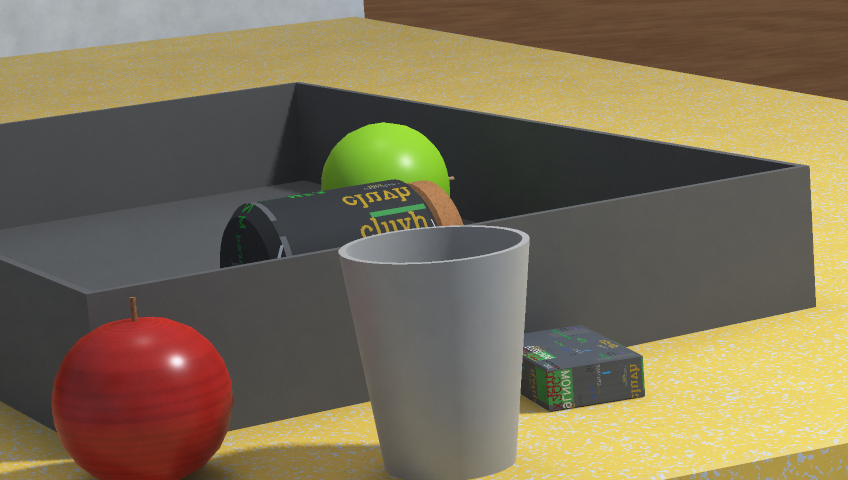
Any idea how far the spot at (817, 200) is from the cup near (441, 345), in cm? No need to be exact.
63cm
Could you estimate how far the cup near (441, 345) is from the camera, in cm? No need to be exact.
100cm
What distance is the box near (578, 369) from the camera at, in cm? No need to be exact.
111cm
Does the spot at (813, 332) fall at a range of less than 300cm from the camera? Reply YES or NO.
YES
Depth reading at the spot at (265, 447), in cm? No need to be exact.
109cm
how far away is the spot at (781, 216) from the camera in this shot
(in cm) No need to be exact.
126cm
How far apart are the spot at (813, 332) and the box near (578, 369) in real space, point to point, in cm? No need to be exact.
17cm
